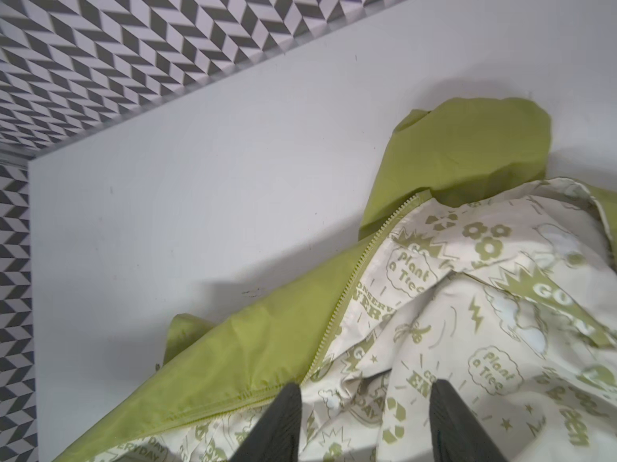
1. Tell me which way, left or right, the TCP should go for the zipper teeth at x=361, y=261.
From what I can see, right.
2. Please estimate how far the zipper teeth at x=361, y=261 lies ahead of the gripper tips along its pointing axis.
139 mm along the approach axis.
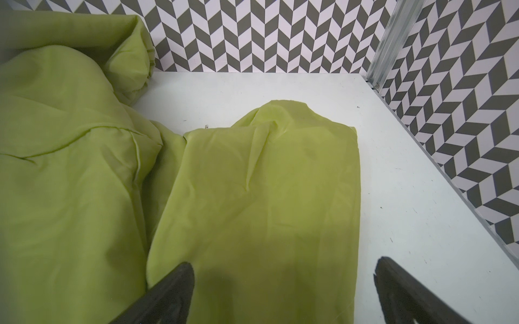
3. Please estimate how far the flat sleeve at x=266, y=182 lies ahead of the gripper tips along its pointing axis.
89 mm along the approach axis.
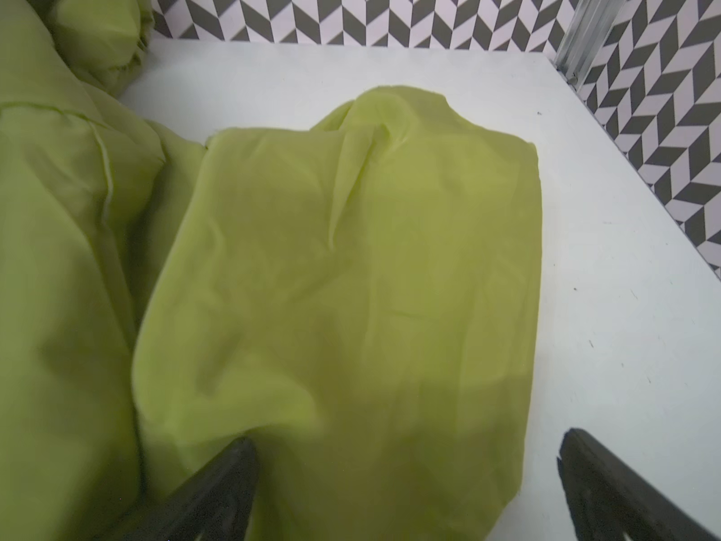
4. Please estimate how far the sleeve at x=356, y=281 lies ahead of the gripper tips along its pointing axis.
71 mm along the approach axis.
